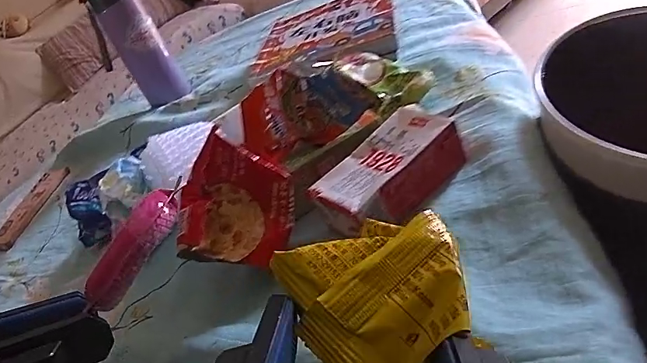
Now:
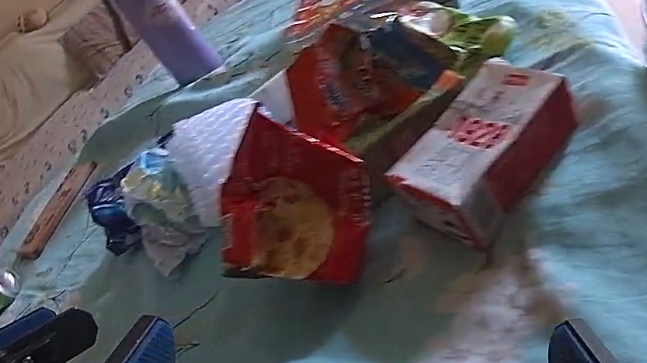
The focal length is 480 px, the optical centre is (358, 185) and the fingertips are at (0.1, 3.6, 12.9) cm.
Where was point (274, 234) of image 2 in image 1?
[218, 227]
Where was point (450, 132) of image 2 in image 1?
[362, 159]
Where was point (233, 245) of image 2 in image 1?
[186, 232]
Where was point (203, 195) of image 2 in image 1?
[166, 195]
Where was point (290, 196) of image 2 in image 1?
[233, 199]
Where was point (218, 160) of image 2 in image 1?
[181, 168]
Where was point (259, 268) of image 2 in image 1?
[204, 250]
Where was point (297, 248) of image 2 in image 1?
[234, 239]
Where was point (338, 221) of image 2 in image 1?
[268, 221]
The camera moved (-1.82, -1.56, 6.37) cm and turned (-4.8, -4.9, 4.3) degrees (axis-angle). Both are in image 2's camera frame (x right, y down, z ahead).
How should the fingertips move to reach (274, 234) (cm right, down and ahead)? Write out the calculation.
Match in image 1: (218, 227)
Lens distortion: small
Corrected for the turn = (218, 227) rotated by (4.8, 4.9, -4.3) degrees = (264, 195)
Shift in y = 195 − 234 = -39 px
Pixels from centre = 195 − 185 = 10 px
Depth = (focal length × move down − pixels from centre × move ahead) / shift = (480 × (-1.56) − 10 × 6.37) / (-39) = (-748.8 − 63.7) / (-39) = -812.5 / (-39) = 20.8 cm
Right of the camera = (x − centre x) × depth / focal length = (274 − 358) × 20.8 / 480 = -3.6 cm
Down from the camera = (y − centre y) × depth / focal length = (234 − 185) × 20.8 / 480 = 2.1 cm
Offset = (right, down, depth) − fingertips = (-3.6, 2.1, 20.8) − (0.1, 3.6, 12.9) = (-3.7, -1.5, 7.9) cm
Would the fingertips close on that exact spot? no
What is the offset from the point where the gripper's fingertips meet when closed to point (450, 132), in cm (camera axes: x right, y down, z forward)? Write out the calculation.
Match in image 1: (362, 159)
Lens distortion: small
Corrected for the turn = (362, 159) rotated by (4.8, 4.9, -4.3) degrees = (400, 116)
Shift in x = 400 − 450 = -50 px
Pixels from centre = 400 − 358 = 42 px
Depth = (focal length × move right − pixels from centre × move ahead) / shift = (480 × (-1.82) − 42 × 6.37) / (-50) = (-873.6 − 267.54) / (-50) = -1141.14 / (-50) = 22.8 cm
Right of the camera = (x − centre x) × depth / focal length = (450 − 358) × 22.8 / 480 = 4.4 cm
Down from the camera = (y − centre y) × depth / focal length = (132 − 185) × 22.8 / 480 = -2.5 cm
Offset = (right, down, depth) − fingertips = (4.4, -2.5, 22.8) − (0.1, 3.6, 12.9) = (4.3, -6.1, 9.9) cm
Would the fingertips close on that exact spot? no
